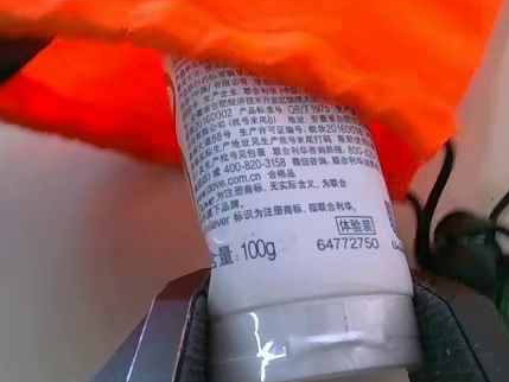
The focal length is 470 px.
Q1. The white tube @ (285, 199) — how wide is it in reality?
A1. 35mm.

